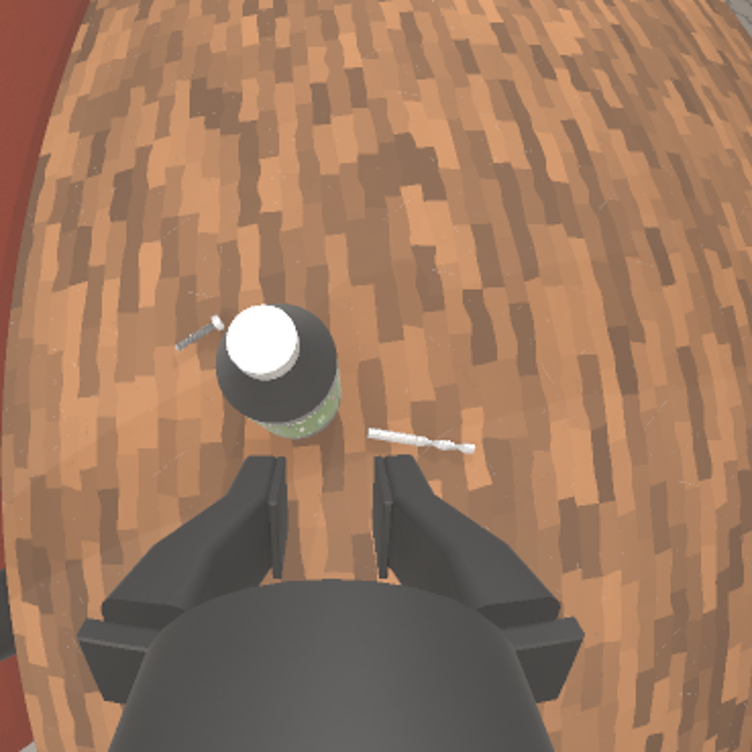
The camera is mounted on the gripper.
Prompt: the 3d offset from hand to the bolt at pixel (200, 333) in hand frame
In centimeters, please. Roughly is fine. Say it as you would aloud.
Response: Left nine centimetres; up one centimetre; forward twenty-one centimetres

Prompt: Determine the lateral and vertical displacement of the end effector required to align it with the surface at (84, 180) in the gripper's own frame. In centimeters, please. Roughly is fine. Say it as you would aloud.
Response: Left twenty-two centimetres; up thirteen centimetres

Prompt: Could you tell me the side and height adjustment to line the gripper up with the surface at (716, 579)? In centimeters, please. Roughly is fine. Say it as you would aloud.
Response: Right thirty-one centimetres; down seventeen centimetres

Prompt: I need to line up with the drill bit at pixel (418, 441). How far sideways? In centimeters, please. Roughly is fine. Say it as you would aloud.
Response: Right six centimetres

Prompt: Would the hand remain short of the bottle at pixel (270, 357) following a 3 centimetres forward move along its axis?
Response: Yes

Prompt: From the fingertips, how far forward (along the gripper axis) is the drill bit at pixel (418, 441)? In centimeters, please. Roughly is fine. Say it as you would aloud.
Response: Seventeen centimetres

